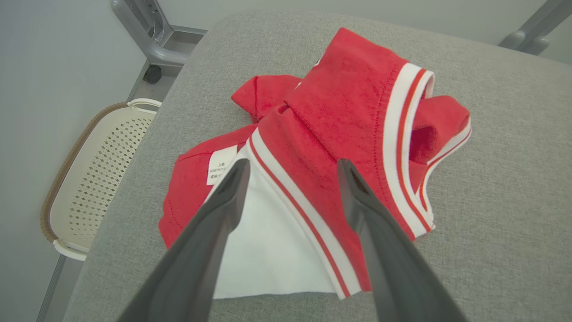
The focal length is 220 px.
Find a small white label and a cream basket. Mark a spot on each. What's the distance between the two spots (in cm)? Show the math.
Small white label: pixel (222, 164), depth ≈ 17.6 cm
Cream basket: pixel (89, 179), depth ≈ 44.8 cm
Gap in the image plane ≈ 36.7 cm
Depth gap = 44.8 - 17.6 = 27.2 cm
Total distance = sqrt(gap in the image plane^2 + depth gap^2) = sqrt(36.7^2 + 27.2^2) = 45.7 cm
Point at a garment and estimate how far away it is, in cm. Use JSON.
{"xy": [339, 125], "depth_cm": 13.4}
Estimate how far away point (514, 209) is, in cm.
17.6
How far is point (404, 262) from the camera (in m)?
0.060
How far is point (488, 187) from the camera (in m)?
0.184
